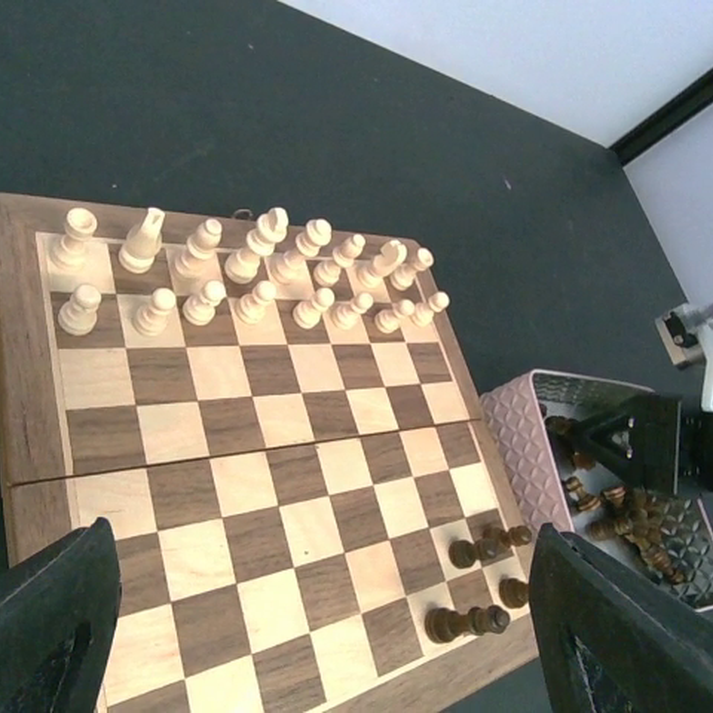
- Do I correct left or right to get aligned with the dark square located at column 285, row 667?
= left
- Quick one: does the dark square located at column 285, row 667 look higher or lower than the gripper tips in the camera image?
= lower
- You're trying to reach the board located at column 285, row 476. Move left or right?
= left
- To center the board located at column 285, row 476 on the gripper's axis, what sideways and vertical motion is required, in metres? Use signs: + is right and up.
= -0.022, -0.109
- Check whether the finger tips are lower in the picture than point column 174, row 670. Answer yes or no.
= no
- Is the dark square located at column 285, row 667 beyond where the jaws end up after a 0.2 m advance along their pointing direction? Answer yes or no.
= no
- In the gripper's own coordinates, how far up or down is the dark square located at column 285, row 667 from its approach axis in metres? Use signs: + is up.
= -0.161
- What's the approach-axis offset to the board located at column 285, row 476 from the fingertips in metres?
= 0.169
